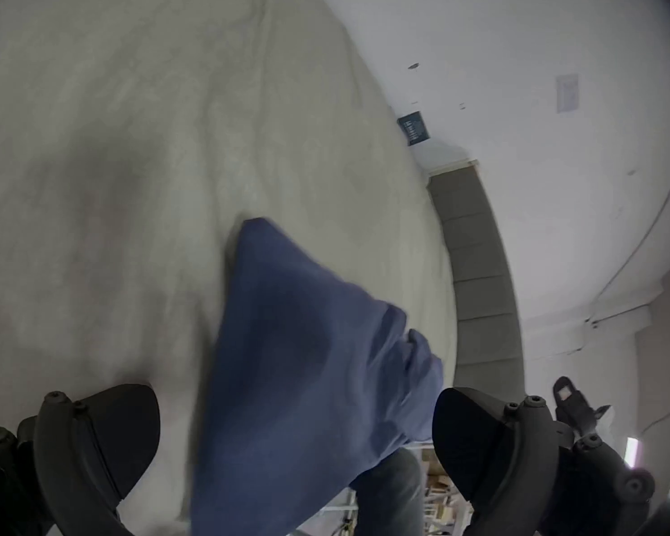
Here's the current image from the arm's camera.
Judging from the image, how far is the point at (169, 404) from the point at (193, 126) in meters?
0.131

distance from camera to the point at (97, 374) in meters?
0.056

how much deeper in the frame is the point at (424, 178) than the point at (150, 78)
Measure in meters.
1.164

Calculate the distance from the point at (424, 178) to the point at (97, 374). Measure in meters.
1.400

